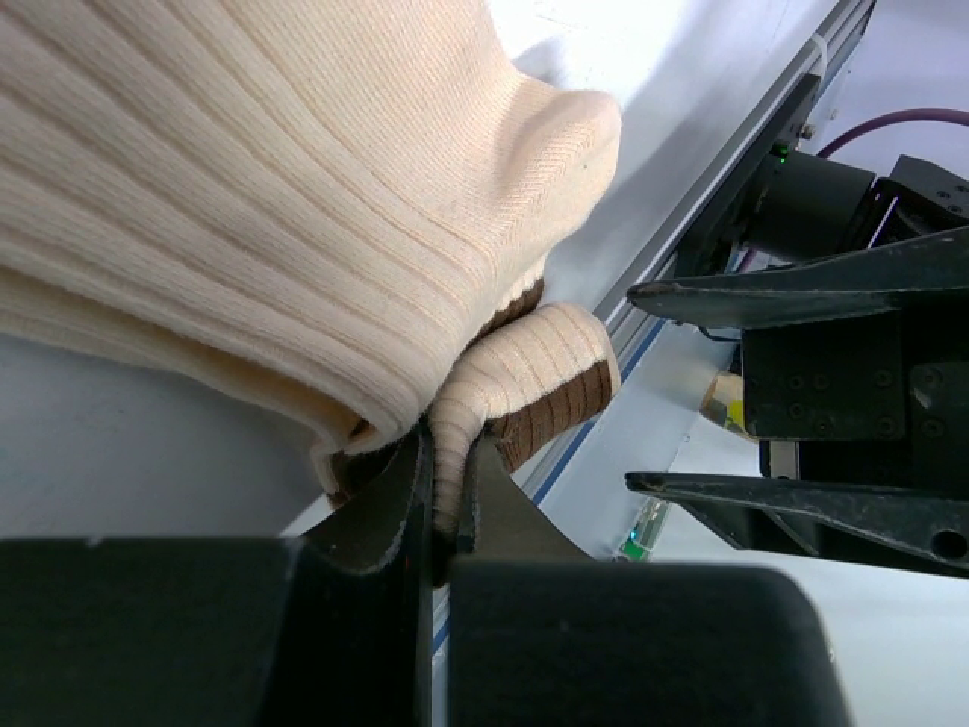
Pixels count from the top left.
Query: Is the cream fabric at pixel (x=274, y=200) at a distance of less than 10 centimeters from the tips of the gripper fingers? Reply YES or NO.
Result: YES
